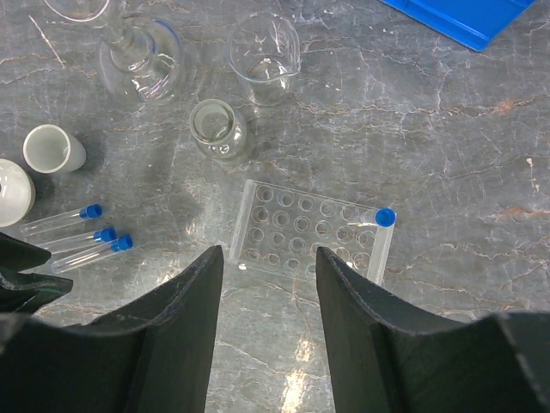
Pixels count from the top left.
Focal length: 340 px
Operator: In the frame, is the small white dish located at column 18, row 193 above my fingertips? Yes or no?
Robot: Yes.
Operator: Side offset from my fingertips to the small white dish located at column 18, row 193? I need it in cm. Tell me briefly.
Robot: Something like 24.8 cm left.
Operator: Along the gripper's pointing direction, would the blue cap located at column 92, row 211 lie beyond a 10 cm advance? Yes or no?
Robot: yes
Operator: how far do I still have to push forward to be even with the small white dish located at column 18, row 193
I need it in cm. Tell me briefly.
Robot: Looks like 14.4 cm.
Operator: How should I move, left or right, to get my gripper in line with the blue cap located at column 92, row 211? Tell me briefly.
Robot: Left, I think.
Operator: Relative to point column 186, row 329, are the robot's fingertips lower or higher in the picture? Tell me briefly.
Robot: The robot's fingertips are higher in the picture.
